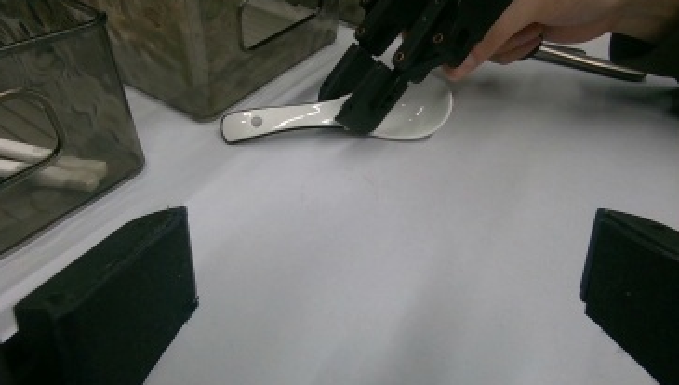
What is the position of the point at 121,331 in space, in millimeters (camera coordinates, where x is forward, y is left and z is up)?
(62, 33, -21)

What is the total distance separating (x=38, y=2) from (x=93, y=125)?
2.64 inches

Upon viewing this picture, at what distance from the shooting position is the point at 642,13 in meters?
0.238

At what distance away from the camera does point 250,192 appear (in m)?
0.206

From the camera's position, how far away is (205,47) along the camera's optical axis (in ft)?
0.693

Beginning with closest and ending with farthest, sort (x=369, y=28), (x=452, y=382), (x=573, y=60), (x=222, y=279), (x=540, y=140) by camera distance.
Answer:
1. (x=452, y=382)
2. (x=222, y=279)
3. (x=369, y=28)
4. (x=540, y=140)
5. (x=573, y=60)

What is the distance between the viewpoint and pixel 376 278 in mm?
177

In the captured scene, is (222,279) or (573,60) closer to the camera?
(222,279)

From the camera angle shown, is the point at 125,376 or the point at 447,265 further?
the point at 447,265

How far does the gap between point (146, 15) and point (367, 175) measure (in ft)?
0.461

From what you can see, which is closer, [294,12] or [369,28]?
[369,28]

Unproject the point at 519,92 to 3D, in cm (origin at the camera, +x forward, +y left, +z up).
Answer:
(29.8, -13.5, 7.5)

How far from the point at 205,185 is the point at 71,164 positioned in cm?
5.7

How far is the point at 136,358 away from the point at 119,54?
23.0cm

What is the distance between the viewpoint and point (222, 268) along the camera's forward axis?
0.571 ft

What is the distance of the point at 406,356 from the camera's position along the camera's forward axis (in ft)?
0.507

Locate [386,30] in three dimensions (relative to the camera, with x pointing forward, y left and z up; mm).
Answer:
(239, -28, 96)

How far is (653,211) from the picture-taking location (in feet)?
0.730

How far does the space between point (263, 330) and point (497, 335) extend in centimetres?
9.5

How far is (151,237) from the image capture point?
7.0 cm

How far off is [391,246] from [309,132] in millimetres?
91

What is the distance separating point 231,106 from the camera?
0.251 m

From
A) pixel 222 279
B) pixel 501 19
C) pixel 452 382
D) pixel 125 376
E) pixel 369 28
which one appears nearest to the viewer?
pixel 125 376
